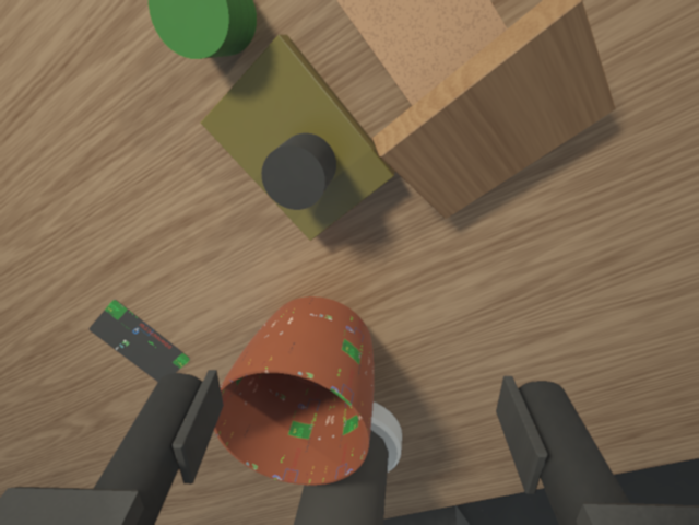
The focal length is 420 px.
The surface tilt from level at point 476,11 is 0°.
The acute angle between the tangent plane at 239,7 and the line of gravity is 0°.
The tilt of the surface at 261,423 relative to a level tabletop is 87°.
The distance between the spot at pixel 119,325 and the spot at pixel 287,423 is 18.2 centimeters.
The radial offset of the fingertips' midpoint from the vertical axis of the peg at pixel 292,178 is 5.8 centimeters.
